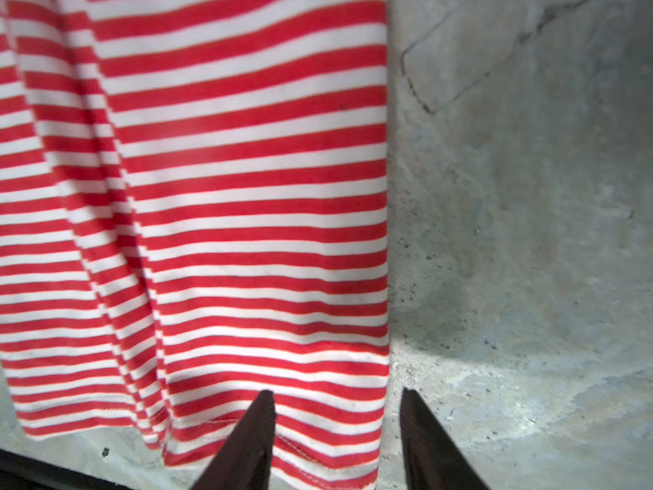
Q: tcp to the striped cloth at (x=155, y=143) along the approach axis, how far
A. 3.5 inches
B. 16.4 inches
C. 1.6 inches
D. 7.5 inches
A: C.
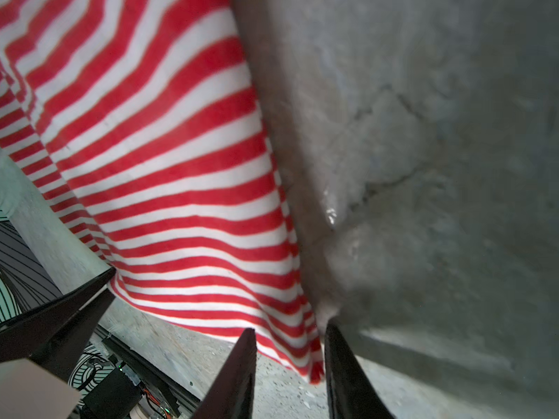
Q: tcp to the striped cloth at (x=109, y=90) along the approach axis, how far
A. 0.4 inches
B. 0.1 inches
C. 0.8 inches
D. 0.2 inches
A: C.
